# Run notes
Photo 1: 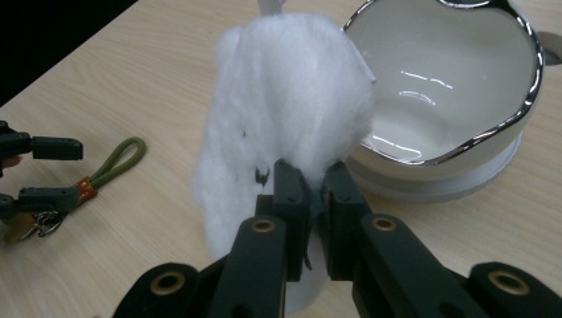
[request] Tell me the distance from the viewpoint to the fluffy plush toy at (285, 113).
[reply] Roughly 9.6 centimeters.
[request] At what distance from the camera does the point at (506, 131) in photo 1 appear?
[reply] Roughly 15.6 centimeters.
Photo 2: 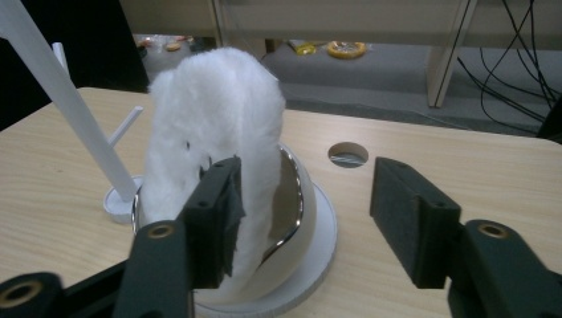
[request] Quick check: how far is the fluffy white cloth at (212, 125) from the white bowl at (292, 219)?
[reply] Roughly 7.8 centimeters.
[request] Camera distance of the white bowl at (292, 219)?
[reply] Roughly 18.5 centimeters.
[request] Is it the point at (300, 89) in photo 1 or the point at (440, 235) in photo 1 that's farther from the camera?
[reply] The point at (440, 235) in photo 1.
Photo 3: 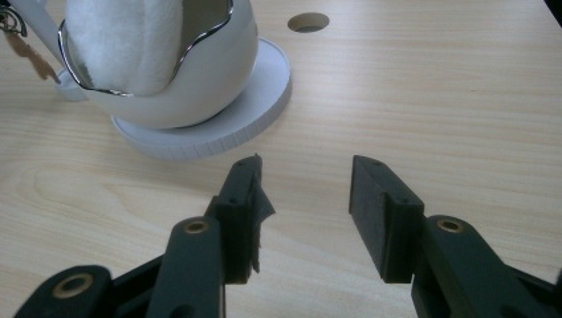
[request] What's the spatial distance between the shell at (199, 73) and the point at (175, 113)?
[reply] Roughly 3.3 centimeters.
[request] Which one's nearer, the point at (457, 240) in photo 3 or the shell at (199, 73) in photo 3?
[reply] The point at (457, 240) in photo 3.
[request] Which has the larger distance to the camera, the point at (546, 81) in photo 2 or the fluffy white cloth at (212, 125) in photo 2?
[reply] The point at (546, 81) in photo 2.
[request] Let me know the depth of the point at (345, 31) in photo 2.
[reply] Roughly 143.4 centimeters.
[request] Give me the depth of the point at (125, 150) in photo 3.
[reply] Roughly 24.3 centimeters.
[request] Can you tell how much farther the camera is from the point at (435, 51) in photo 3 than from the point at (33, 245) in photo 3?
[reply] Roughly 8.0 centimeters.
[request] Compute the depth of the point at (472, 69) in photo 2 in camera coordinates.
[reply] Roughly 174.7 centimeters.
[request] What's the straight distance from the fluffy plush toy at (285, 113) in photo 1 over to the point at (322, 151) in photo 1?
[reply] Roughly 1.8 centimeters.
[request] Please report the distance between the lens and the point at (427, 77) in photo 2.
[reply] Roughly 171.4 centimeters.
